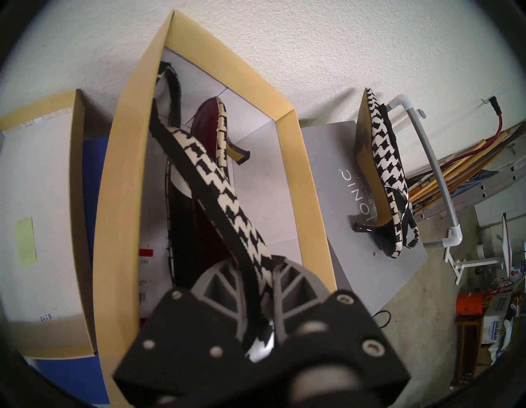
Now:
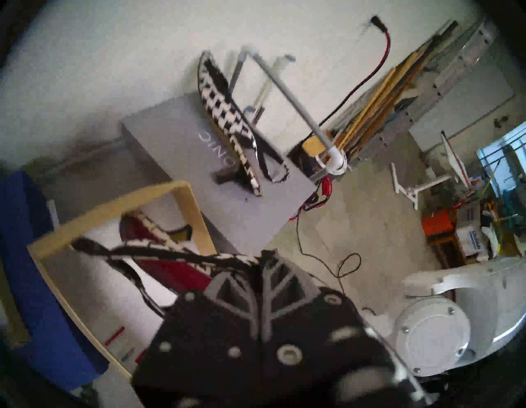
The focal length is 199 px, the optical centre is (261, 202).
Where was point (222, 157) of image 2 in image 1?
[359, 202]
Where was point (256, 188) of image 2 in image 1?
[398, 250]
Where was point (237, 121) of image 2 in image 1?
[400, 179]
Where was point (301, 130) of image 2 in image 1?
hidden
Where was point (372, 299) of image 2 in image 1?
hidden
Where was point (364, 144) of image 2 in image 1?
[432, 203]
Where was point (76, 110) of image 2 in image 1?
hidden
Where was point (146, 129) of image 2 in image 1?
hidden
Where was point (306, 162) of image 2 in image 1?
hidden
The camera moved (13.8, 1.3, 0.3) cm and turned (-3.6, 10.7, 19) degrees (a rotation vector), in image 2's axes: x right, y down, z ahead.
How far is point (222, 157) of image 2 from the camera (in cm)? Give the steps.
In image 1: (359, 202)
Lens distortion: small
Without the rotation = (359, 202) rotated by (3.6, -10.7, -19) degrees = (310, 166)
Shift in x = 310 − 222 = 88 px
Pixels from centre = 310 − 261 = 49 px
Depth = (focal length × move right − pixels from centre × move ahead) / shift = (199 × 13.8 − 49 × 0.3) / 88 = (2746.2 − 14.7) / 88 = 2731.5 / 88 = 31.0 cm
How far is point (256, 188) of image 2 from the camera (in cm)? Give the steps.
In image 1: (398, 250)
Lens distortion: too large to triangulate
Estimated depth ≈ 25.7 cm
